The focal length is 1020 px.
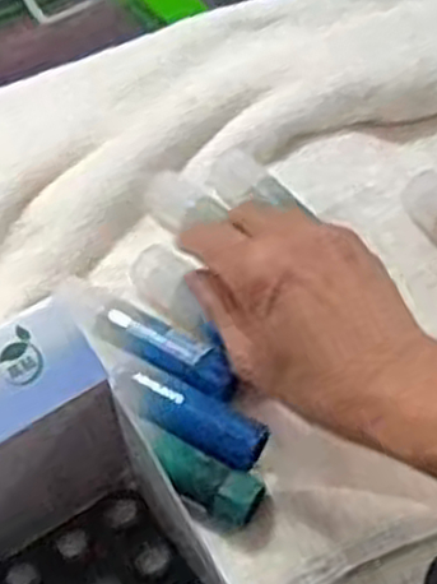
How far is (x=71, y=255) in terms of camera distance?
50.8cm

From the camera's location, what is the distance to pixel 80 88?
0.59 meters

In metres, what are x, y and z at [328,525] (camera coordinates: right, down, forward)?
(0.047, 0.100, 0.431)

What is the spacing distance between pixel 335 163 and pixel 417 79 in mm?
67

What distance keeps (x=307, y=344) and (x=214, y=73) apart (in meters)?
0.26

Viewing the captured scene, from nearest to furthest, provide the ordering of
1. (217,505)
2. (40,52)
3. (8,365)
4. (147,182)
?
1. (8,365)
2. (217,505)
3. (147,182)
4. (40,52)

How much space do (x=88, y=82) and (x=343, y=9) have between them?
158mm

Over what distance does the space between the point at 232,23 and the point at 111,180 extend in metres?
0.16

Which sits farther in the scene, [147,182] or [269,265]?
[147,182]

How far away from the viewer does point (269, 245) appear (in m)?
0.37

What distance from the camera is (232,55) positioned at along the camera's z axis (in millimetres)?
591

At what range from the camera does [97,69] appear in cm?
60.4

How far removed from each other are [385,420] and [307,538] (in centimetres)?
9.9

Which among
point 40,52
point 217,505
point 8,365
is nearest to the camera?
point 8,365

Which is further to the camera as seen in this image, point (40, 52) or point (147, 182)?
point (40, 52)

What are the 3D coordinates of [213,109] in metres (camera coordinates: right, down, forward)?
(-0.003, -0.097, 0.548)

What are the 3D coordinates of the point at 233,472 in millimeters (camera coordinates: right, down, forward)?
(7, 78, 438)

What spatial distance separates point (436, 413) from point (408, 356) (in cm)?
2.3

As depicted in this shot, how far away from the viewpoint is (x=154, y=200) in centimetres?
52.8

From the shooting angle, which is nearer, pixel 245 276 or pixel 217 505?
pixel 245 276

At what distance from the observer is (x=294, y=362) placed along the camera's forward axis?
36.7 centimetres

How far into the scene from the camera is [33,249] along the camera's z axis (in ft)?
1.65

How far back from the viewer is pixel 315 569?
16.93 inches
